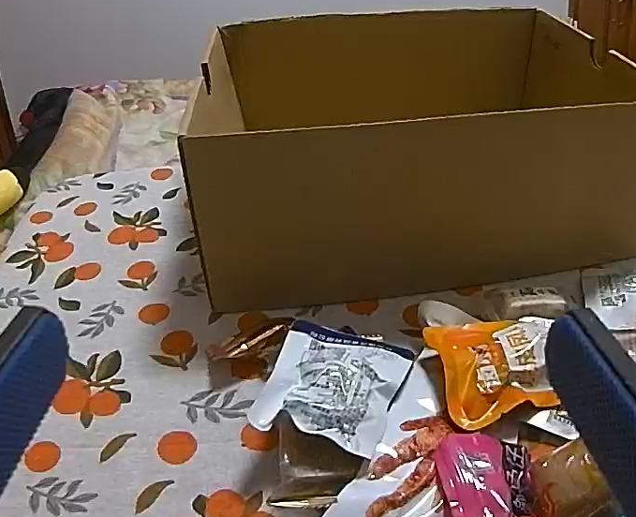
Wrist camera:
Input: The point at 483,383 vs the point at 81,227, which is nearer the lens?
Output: The point at 483,383
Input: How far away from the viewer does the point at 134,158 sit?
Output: Approx. 1096 mm
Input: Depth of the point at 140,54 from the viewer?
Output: Approx. 2056 mm
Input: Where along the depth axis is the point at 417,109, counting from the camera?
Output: Approx. 517 mm
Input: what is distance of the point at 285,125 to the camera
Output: Approx. 515 mm
